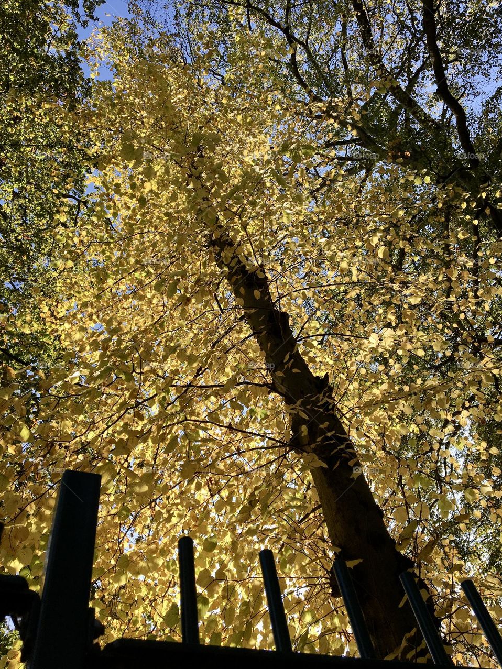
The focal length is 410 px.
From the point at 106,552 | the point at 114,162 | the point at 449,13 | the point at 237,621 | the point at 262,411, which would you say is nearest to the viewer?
the point at 237,621

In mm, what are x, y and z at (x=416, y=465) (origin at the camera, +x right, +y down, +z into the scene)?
(1297, 1024, 3234)

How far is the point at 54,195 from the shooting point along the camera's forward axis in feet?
30.5

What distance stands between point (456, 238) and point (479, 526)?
18.9 ft

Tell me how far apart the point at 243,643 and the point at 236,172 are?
242 inches

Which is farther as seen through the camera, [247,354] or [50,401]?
[247,354]

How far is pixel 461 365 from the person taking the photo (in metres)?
4.00

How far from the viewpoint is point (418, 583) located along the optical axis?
243cm

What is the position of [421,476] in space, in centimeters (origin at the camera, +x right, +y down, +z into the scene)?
(107, 90, 261)

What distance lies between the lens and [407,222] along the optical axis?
7.93m

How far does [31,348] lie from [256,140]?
6027mm

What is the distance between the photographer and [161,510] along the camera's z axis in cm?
356

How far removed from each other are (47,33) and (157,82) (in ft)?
11.4

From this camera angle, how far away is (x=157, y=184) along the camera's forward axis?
5.75 meters

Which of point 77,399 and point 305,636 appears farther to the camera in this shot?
point 77,399

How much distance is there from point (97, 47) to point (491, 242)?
28.6 feet

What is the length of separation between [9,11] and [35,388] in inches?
253

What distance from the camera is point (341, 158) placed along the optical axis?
1070 cm

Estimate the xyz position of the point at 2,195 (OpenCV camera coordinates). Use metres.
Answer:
(-5.32, -2.99, 8.85)

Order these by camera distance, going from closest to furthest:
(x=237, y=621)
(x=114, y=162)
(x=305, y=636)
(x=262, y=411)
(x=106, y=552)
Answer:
(x=305, y=636) < (x=237, y=621) < (x=106, y=552) < (x=262, y=411) < (x=114, y=162)

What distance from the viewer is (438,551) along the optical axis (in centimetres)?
387

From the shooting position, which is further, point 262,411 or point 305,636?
point 262,411

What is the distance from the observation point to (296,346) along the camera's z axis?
3.74 metres
